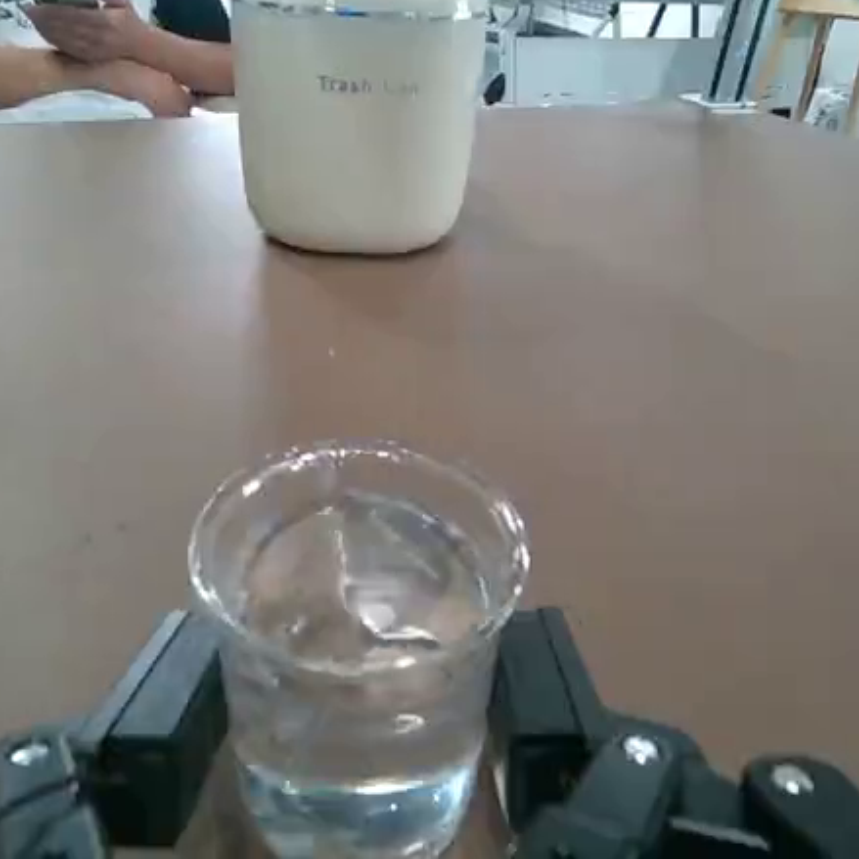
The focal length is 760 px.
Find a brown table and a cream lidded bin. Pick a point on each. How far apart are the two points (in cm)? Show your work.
Brown table: at (721, 372), depth ≈ 33.5 cm
Cream lidded bin: at (357, 102), depth ≈ 36.3 cm
Difference across the image ≈ 20.9 cm
Depth difference = 36.3 − 33.5 = 2.8 cm
Total distance = √(difference across the image² + depth difference²) = √(20.9² + 2.8²) = 21.1 cm
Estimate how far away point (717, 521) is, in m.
0.252
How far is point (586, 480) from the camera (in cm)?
26.6
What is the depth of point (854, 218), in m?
0.531
